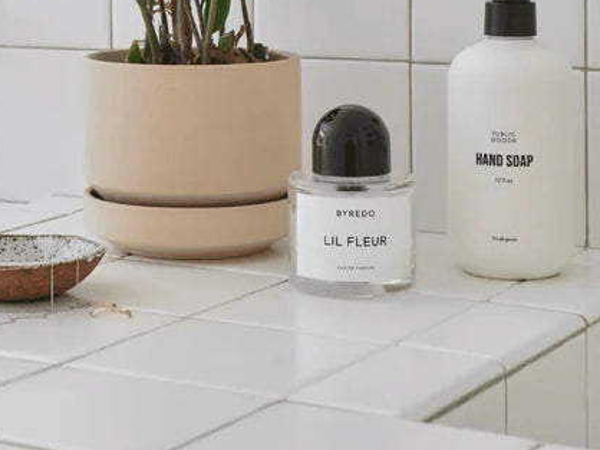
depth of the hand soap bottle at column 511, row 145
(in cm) about 131.0 centimetres
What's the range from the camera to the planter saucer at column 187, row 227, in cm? about 135.5 centimetres
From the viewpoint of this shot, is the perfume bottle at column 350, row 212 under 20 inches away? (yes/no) no
